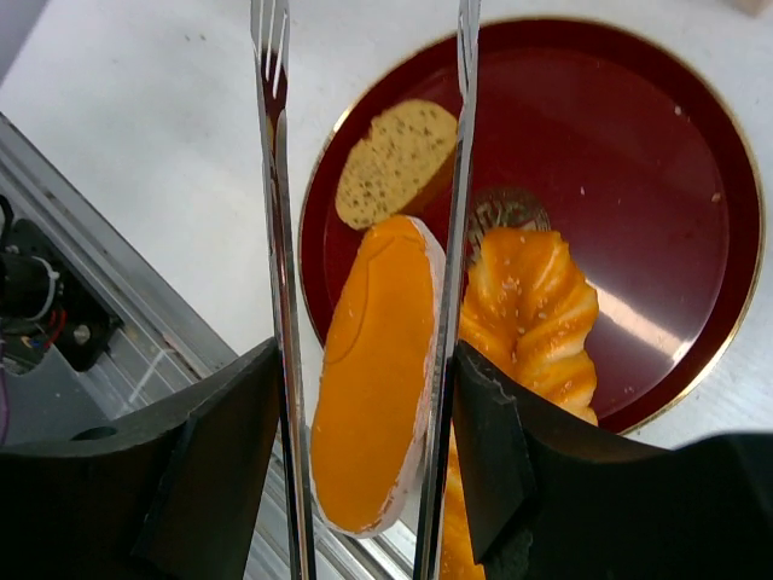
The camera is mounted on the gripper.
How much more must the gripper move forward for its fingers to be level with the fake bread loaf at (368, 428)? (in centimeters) 3.7
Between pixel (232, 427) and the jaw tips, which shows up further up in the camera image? the jaw tips
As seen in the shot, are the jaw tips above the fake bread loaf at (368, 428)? yes
